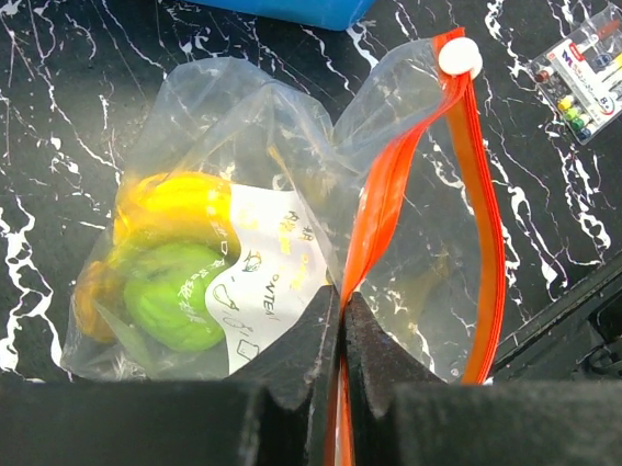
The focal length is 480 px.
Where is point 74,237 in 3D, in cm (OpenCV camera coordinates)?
(-16.2, 0.3, 33.8)

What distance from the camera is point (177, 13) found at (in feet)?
1.299

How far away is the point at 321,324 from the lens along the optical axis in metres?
0.114

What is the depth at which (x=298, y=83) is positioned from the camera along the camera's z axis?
40.7cm

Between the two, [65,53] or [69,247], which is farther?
[65,53]

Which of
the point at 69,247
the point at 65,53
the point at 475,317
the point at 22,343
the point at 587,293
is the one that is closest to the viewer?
the point at 22,343

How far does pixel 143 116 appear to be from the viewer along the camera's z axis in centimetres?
36.9

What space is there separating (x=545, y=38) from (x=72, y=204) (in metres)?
0.480

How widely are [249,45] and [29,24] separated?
0.528ft

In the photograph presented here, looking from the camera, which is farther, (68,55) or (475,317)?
(475,317)

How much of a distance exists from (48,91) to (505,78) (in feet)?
1.316

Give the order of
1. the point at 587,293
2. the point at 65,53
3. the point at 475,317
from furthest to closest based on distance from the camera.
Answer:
the point at 587,293, the point at 475,317, the point at 65,53

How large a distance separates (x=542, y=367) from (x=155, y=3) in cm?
44.7

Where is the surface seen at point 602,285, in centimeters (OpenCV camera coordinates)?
(28.0, 5.1, 43.1)

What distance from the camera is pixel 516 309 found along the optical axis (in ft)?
1.326

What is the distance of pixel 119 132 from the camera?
0.362 m

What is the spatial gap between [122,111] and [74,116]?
1.29 inches

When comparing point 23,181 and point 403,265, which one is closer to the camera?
point 23,181

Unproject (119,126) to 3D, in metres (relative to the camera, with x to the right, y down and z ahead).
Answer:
(-0.141, -0.079, 0.364)

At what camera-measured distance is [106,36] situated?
378 mm

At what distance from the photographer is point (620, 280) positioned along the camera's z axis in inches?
17.20

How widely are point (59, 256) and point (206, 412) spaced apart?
0.337 meters

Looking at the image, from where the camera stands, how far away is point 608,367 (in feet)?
1.338
